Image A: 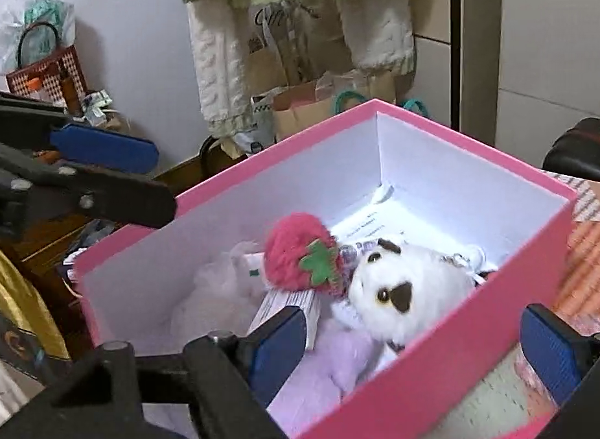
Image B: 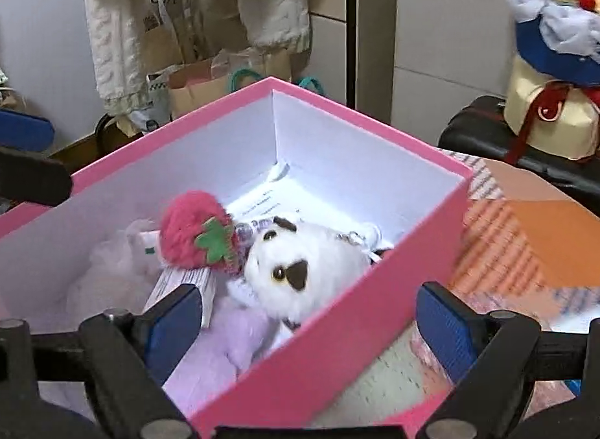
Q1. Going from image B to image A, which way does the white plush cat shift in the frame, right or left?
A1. right

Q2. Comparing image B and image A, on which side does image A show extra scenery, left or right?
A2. left

